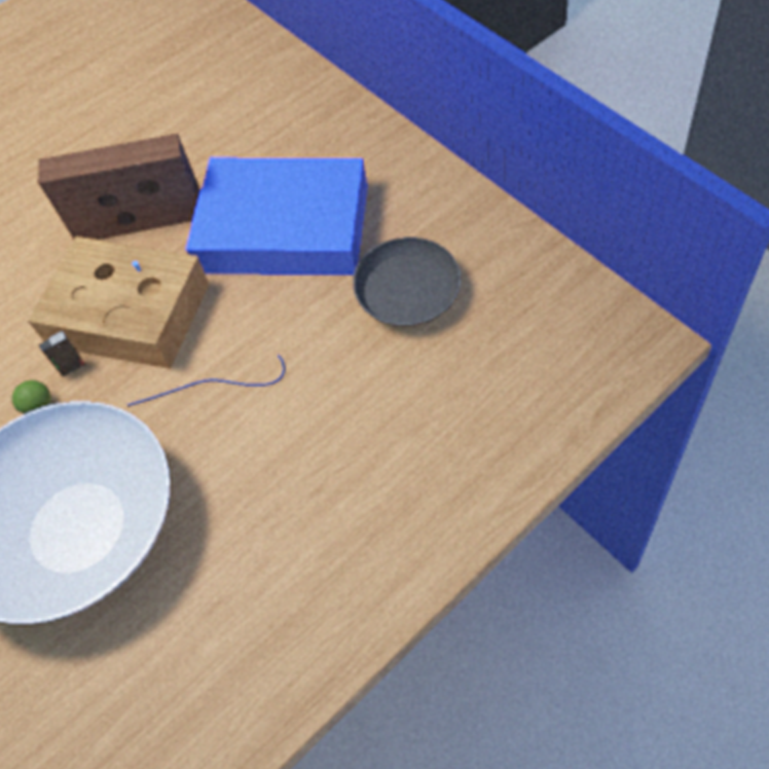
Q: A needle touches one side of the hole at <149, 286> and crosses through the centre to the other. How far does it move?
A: 1 inch
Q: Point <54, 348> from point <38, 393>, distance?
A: 2 inches
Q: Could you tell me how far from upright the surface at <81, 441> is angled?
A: 51 deg
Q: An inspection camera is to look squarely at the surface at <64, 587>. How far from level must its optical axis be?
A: 59 deg
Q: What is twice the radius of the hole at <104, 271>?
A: 1 inch
